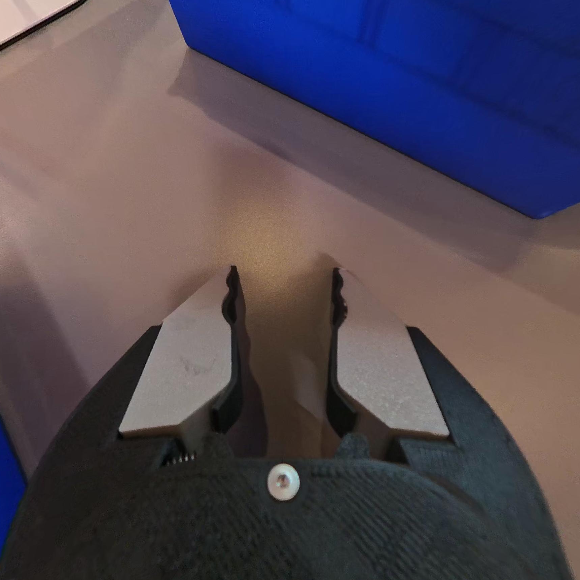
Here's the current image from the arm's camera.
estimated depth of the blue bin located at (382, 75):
14.0 cm
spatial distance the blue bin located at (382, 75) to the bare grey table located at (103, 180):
17.2 cm
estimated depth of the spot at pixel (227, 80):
19.2 cm
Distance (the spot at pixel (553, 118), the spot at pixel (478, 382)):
12.3 cm
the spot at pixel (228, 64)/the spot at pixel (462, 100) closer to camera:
The spot at pixel (462, 100)
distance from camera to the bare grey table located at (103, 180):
16.9 cm
